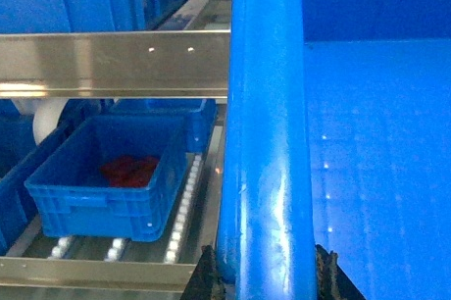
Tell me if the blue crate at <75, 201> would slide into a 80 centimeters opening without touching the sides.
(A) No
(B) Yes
(B) Yes
